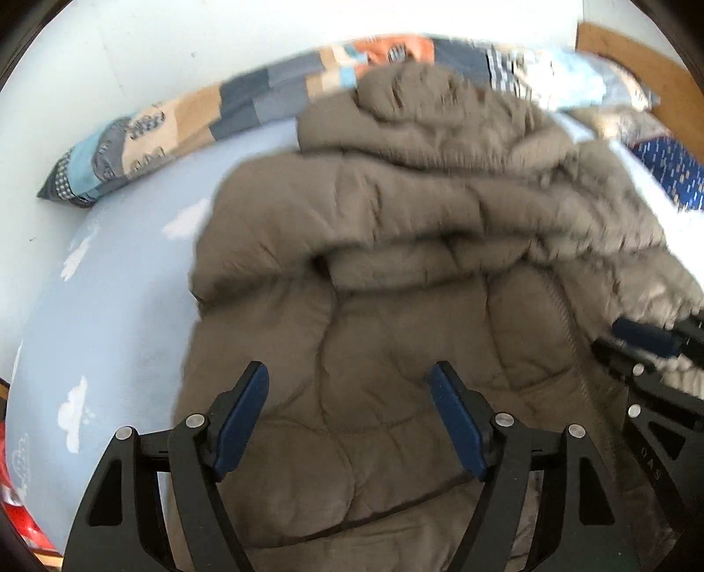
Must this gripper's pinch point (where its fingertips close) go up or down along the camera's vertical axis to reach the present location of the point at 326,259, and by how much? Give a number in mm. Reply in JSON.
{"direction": "up", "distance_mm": 54}

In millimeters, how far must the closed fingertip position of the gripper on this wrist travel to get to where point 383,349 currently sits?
18

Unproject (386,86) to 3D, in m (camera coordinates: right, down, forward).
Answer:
(0.036, -0.206, 0.210)

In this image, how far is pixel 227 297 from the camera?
0.163 metres

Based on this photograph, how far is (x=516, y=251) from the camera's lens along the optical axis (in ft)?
0.463

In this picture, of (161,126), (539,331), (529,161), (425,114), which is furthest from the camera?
(161,126)

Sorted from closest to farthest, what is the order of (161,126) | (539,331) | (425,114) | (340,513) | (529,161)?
1. (340,513)
2. (539,331)
3. (529,161)
4. (425,114)
5. (161,126)

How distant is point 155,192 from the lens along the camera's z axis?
38.5 centimetres

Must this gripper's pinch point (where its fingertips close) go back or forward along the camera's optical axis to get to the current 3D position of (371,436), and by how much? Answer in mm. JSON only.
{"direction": "back", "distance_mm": 19}

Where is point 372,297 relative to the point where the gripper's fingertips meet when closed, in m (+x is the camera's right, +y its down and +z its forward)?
(0.012, -0.033, 0.019)

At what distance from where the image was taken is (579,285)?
0.134 m

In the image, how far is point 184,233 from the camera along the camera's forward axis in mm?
279

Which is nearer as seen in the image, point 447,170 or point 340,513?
point 340,513

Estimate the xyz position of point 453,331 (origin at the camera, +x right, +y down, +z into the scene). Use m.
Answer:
(0.054, 0.019, 0.132)

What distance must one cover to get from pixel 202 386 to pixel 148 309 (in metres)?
0.152

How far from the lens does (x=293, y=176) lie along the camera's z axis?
0.556ft

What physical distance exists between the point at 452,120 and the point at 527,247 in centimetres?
12.8

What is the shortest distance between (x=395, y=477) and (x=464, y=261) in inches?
4.60

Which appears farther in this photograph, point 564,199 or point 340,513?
point 564,199

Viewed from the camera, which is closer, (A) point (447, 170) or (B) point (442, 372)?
(B) point (442, 372)

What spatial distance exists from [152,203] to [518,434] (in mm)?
536

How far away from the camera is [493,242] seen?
0.140 meters

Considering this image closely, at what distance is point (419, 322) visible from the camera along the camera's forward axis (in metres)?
0.137

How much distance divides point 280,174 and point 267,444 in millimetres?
174

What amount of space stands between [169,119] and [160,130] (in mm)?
29

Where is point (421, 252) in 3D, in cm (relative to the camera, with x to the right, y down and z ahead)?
(3.9, -2.2, 14.2)

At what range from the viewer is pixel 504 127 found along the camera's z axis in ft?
0.581
